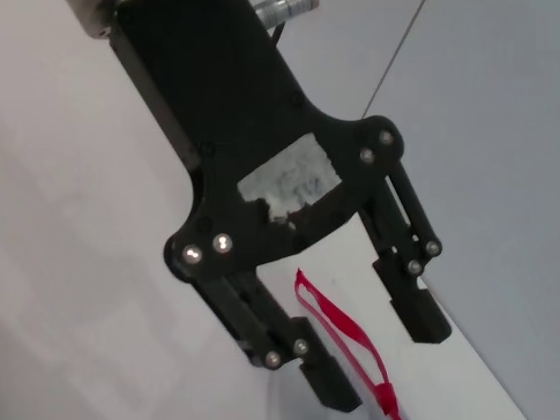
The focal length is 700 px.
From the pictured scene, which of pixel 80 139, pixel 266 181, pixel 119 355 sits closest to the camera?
pixel 266 181

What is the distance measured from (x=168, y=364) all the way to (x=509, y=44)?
12.64 inches

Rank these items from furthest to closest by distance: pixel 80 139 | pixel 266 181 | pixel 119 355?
pixel 80 139
pixel 119 355
pixel 266 181

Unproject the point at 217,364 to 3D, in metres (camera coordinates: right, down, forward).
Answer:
(-0.038, 0.094, 0.428)

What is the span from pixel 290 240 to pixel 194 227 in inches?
1.07

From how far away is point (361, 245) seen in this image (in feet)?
1.887

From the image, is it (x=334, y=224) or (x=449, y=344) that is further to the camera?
(x=449, y=344)

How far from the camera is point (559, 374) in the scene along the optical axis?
1.579 ft

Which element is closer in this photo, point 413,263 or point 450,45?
point 413,263

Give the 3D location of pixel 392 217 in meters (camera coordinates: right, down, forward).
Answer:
(0.035, 0.002, 0.219)

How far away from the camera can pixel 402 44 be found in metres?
0.588

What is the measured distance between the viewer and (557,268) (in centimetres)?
47.7

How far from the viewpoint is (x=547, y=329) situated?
48.7 centimetres

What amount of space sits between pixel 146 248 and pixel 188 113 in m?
0.297

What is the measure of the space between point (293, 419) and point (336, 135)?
263mm

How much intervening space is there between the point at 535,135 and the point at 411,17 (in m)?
0.157

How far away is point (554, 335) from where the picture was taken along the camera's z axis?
483mm

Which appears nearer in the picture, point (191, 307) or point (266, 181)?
point (266, 181)

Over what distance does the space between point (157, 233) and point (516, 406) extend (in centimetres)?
28.6

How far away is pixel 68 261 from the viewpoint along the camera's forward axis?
0.446 metres

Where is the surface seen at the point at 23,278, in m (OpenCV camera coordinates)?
(-0.152, 0.041, 0.423)

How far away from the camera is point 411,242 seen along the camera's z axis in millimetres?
222

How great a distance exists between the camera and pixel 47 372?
0.383 m
